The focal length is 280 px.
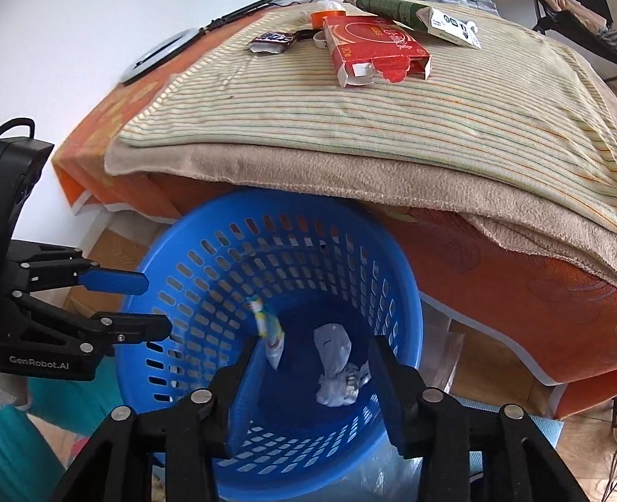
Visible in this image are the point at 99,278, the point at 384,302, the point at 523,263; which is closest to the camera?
the point at 523,263

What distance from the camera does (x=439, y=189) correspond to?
0.451 ft

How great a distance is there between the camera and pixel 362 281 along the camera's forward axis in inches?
10.93

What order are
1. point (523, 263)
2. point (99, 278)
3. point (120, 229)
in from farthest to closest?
point (120, 229) → point (99, 278) → point (523, 263)

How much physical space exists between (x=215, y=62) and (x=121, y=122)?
0.186 metres

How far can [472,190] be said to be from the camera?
133 mm

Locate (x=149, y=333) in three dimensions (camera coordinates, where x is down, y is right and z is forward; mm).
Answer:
(49, -99, 149)

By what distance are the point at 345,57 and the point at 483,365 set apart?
0.423 m

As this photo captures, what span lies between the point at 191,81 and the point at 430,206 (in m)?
0.320

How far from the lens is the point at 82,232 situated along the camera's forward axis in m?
0.663

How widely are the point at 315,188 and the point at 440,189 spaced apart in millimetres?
71

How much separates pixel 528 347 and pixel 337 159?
0.270m

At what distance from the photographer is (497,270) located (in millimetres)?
167

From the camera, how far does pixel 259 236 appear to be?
29.5 cm

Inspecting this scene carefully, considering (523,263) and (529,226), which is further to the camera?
(523,263)

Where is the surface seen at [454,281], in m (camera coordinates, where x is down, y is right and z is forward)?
(0.025, 0.126, 0.218)

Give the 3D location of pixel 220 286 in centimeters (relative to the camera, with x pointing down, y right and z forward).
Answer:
(4.1, -10.5, 32.4)

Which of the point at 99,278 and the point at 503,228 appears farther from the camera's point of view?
the point at 99,278

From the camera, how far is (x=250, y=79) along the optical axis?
0.246m

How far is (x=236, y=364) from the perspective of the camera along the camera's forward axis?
0.302 ft

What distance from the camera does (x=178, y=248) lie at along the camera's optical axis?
258 mm

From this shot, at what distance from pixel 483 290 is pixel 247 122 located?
237 millimetres

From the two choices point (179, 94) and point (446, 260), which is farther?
point (179, 94)
